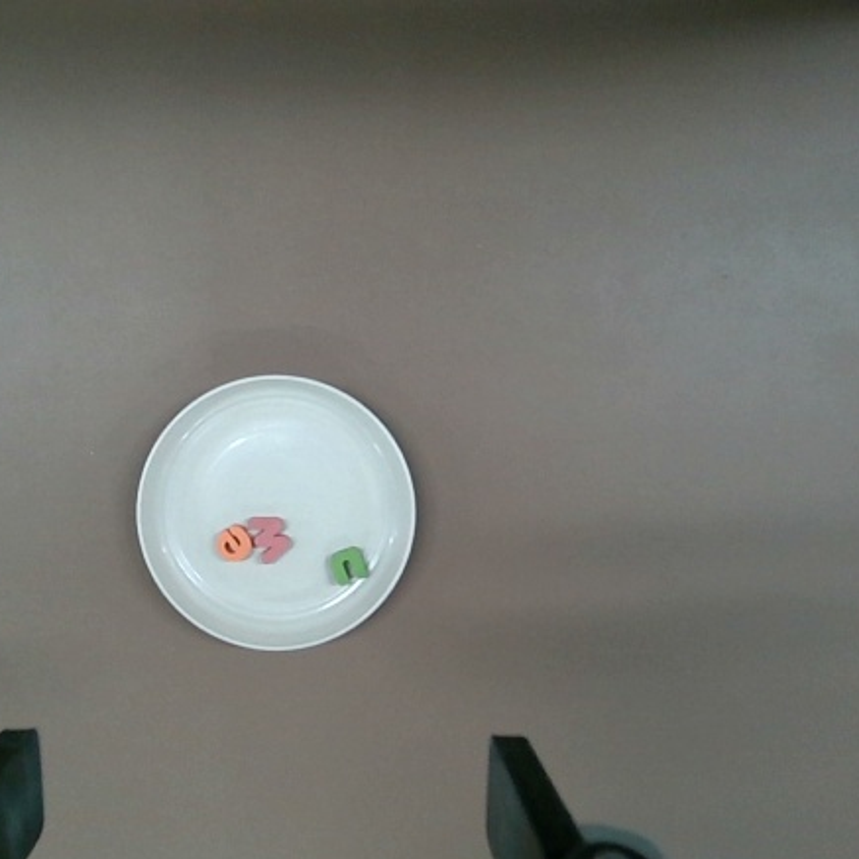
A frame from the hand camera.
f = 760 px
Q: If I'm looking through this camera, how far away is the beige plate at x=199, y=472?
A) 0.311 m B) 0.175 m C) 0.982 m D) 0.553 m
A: D
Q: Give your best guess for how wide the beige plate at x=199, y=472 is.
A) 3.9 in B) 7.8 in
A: B
